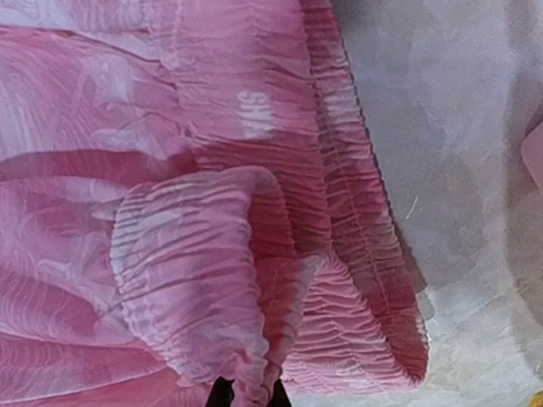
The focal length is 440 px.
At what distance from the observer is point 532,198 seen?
14.3cm

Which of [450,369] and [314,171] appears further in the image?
[450,369]

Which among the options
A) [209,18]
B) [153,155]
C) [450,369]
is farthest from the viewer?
[450,369]

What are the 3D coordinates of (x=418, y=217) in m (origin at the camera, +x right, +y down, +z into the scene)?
(0.054, 0.006, 0.155)

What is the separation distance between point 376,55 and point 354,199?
49 millimetres

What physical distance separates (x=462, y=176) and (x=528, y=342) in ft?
0.371

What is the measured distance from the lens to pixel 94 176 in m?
0.148

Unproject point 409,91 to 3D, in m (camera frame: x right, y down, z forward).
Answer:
(0.044, -0.034, 0.129)

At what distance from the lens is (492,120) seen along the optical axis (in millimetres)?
130

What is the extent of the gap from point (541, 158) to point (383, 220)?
0.195ft

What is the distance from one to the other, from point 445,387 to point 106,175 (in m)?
0.204

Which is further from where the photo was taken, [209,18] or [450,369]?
[450,369]

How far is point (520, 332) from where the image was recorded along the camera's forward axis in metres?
0.185

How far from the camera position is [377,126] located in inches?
5.39

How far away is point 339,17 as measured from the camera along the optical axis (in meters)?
0.119

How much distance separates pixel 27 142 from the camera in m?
0.147

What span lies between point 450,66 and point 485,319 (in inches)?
4.75

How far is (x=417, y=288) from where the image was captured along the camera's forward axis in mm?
175

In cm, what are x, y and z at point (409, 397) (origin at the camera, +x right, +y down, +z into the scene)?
(7.9, 11.1, 22.4)

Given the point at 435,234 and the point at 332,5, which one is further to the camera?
the point at 435,234

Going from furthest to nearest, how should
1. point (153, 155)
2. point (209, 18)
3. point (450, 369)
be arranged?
point (450, 369) > point (153, 155) > point (209, 18)

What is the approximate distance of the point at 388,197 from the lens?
151 mm

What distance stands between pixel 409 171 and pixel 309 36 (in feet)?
0.190
